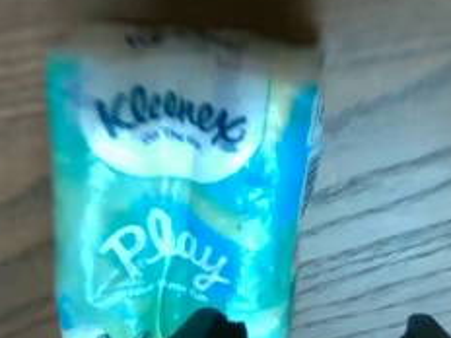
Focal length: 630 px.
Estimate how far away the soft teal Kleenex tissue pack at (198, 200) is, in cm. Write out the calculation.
True size ~ 4.9 cm
Edges: (54, 193), (302, 206)
Size in the image = sqrt((302 - 54)**2 + (206 - 193)**2) = 248 px
Distance from the camera = focal length * true size / size in the image = 630 * 4.9 / 248 = 12.4 cm
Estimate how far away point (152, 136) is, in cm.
12.1
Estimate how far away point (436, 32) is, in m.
0.138
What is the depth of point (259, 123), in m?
0.119
